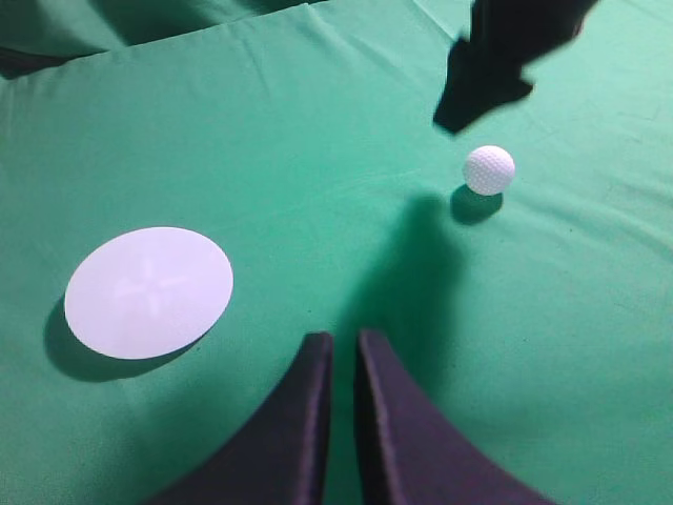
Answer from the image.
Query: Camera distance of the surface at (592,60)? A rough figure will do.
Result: The surface at (592,60) sits about 0.55 m away.
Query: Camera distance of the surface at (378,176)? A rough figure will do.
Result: The surface at (378,176) sits about 0.46 m away.
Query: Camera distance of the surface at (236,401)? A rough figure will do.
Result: The surface at (236,401) sits about 0.33 m away.
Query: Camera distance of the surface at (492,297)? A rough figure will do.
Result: The surface at (492,297) sits about 0.37 m away.
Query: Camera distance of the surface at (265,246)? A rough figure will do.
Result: The surface at (265,246) sits about 0.42 m away.
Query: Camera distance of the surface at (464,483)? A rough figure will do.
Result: The surface at (464,483) sits about 0.06 m away.
